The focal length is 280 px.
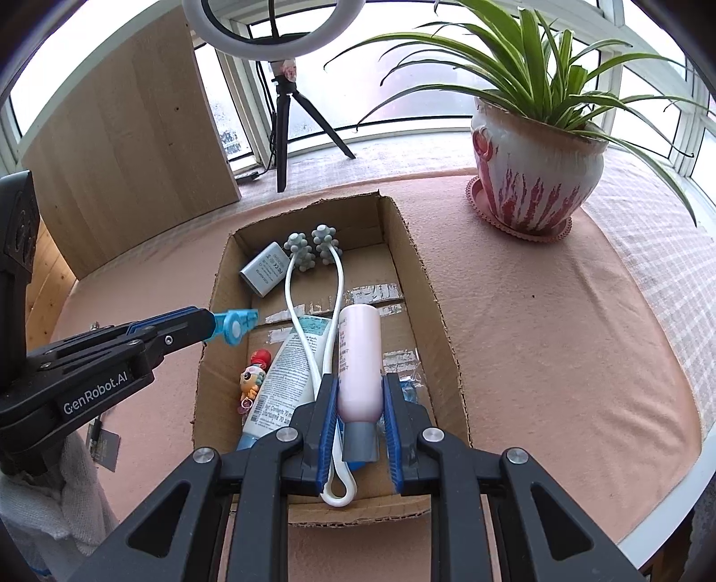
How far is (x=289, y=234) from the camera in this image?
27.6cm

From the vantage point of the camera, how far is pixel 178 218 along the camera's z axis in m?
0.421

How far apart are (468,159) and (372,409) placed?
0.465 metres

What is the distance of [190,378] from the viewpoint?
0.245 m

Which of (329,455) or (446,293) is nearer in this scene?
(329,455)

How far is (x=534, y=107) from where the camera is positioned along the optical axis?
0.163 metres

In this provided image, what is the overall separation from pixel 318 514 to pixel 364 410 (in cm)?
9.3

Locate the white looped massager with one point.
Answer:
(333, 323)

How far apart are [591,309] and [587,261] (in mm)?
76

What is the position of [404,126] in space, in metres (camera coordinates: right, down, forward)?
(0.095, -0.383, 0.478)

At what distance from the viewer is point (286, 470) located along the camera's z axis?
67mm

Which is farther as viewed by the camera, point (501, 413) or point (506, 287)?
point (506, 287)

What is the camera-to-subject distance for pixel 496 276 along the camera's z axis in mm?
258

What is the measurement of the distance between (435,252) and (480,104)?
178 millimetres

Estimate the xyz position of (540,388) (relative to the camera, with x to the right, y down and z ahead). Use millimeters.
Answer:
(154, 65, 191)

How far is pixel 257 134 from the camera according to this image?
41.6cm

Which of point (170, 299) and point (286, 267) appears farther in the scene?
point (170, 299)

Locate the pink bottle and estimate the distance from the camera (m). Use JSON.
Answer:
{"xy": [359, 353], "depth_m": 0.116}

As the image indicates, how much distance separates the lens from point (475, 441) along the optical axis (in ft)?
0.590
